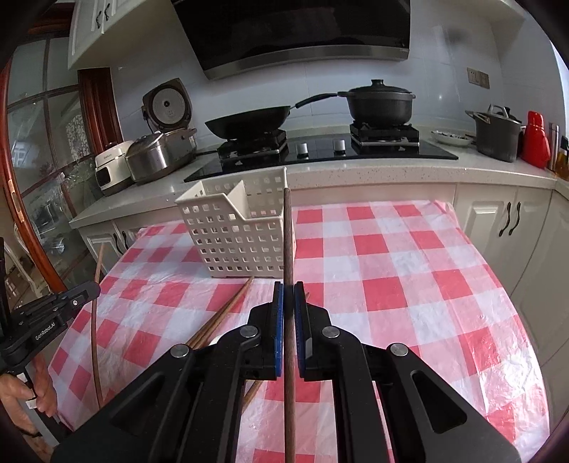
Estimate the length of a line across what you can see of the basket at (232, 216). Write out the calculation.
Physical size ≈ 16.4 cm
Edges: (230, 276), (231, 174)
Size in the image = √((231 - 230)² + (276 - 174)²) = 102 px
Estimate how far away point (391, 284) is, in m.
0.28
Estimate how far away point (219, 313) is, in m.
0.28
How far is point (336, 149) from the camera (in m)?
0.54
